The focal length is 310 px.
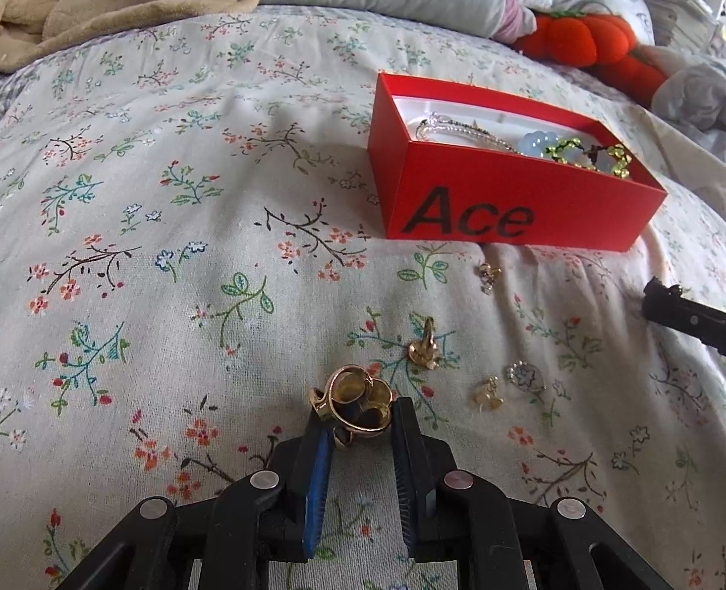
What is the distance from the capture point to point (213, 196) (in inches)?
6.99

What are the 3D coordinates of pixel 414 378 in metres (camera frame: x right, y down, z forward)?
(0.019, 0.032, 0.135)

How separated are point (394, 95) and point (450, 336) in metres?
0.155

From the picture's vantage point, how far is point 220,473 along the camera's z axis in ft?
0.325

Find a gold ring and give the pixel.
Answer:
[425, 348]

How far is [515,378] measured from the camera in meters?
0.142

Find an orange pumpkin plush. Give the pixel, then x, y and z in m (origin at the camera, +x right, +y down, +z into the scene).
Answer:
(588, 38), at (0.511, -0.595, 0.557)

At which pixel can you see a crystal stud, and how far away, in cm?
[524, 373], 14.5 cm

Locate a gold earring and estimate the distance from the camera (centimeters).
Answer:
(486,398), 13.4 centimeters

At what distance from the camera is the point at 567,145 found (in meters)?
0.200

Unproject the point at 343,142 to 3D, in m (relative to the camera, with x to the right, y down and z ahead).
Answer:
(-0.014, -0.106, 0.237)

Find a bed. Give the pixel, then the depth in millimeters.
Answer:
(118, 224), 155 millimeters

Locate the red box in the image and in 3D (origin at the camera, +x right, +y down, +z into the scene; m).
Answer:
[509, 209], at (0.075, -0.045, 0.175)

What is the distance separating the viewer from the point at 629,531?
3.68 inches

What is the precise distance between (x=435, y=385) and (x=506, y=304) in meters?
0.062

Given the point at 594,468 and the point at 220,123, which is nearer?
the point at 594,468

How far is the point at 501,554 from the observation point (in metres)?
0.050

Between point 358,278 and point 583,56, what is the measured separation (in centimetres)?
86.3

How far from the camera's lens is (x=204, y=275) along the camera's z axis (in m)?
0.144

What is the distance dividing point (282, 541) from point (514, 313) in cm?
14.5

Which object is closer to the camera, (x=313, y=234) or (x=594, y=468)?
(x=594, y=468)

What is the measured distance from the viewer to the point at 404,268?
0.558 feet

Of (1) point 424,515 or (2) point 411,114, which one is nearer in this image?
(1) point 424,515
